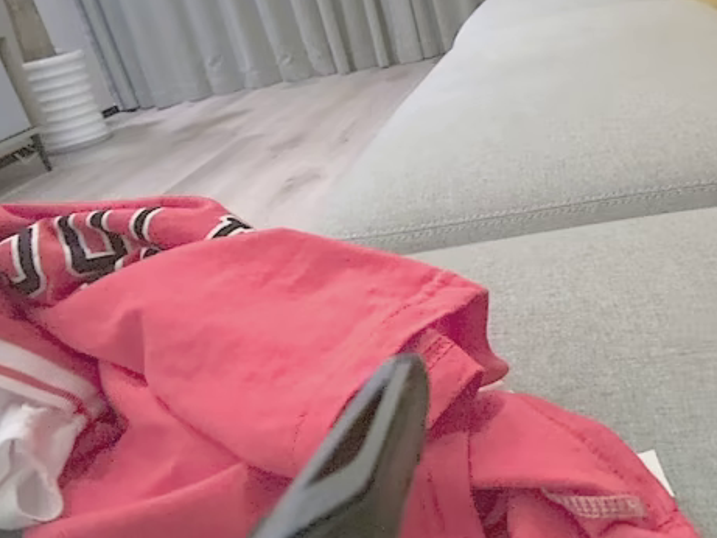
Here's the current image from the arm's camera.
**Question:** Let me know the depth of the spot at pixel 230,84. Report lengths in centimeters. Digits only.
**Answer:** 409.6

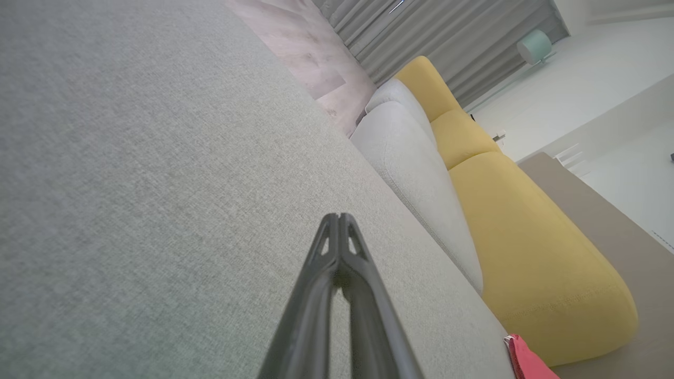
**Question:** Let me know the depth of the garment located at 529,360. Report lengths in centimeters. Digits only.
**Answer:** 43.9

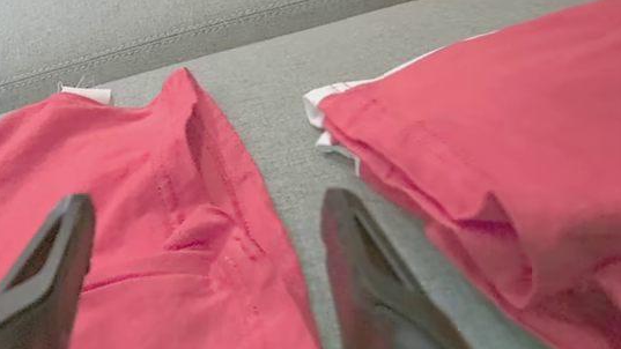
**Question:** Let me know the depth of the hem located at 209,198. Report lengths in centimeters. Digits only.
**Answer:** 21.2

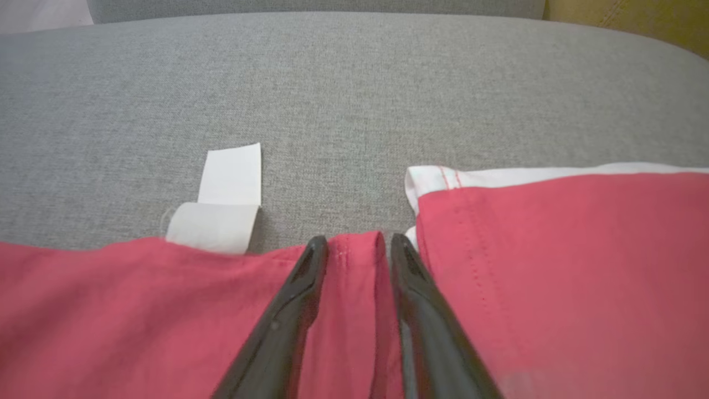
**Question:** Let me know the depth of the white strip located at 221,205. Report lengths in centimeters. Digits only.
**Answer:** 11.2

